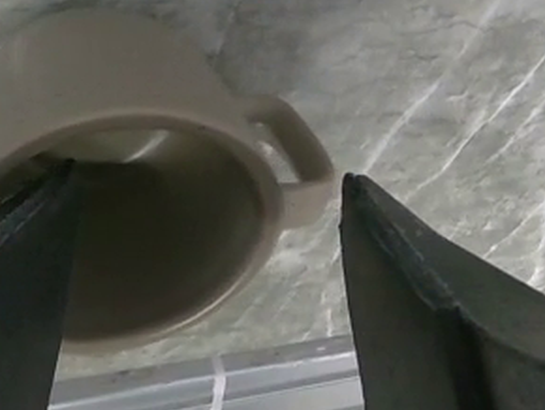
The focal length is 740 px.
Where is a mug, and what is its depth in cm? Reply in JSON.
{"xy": [102, 89], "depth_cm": 13.4}
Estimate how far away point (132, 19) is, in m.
0.17
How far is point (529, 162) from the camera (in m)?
0.25
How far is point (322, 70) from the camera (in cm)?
20.1
